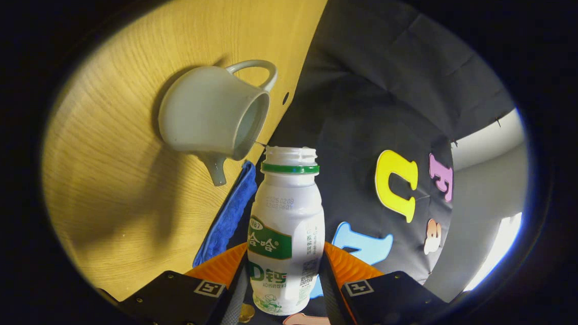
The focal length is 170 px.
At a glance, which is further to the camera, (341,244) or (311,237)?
(341,244)

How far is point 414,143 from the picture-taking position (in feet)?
2.346

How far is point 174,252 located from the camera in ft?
0.496

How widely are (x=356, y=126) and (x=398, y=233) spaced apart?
21.26 inches

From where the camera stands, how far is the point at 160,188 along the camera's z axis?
0.110 metres

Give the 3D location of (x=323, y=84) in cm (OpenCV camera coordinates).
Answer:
(14.1, -35.9, 58.5)

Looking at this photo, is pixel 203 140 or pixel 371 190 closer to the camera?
pixel 203 140

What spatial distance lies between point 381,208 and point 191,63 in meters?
0.665

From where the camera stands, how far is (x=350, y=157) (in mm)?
583

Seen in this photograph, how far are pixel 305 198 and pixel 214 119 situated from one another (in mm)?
73

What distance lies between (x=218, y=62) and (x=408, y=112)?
93.0 cm

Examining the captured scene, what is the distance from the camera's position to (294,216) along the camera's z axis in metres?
0.089

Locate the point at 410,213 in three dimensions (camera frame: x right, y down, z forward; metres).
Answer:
(0.541, 0.242, 0.542)

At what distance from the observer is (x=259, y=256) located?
3.63 inches

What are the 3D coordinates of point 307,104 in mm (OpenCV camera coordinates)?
(72, -255, 595)

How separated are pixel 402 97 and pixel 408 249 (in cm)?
85.3

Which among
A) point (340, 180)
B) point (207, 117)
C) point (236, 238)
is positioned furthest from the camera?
point (340, 180)

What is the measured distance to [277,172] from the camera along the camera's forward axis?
9.5cm

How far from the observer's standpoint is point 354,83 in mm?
600

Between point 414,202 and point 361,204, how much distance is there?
33.2 cm

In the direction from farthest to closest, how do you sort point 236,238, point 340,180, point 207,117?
point 340,180 → point 236,238 → point 207,117

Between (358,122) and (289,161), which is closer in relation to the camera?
(289,161)

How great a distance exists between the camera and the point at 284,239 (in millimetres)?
85
